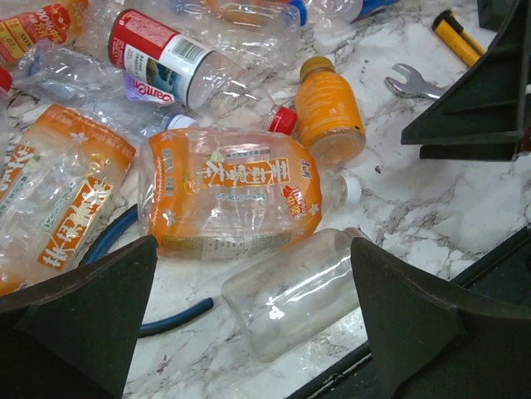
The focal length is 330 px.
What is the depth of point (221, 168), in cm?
26.9
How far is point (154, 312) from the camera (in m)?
0.28
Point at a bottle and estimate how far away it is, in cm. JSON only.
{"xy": [330, 125], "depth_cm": 30.1}
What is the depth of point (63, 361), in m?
0.08
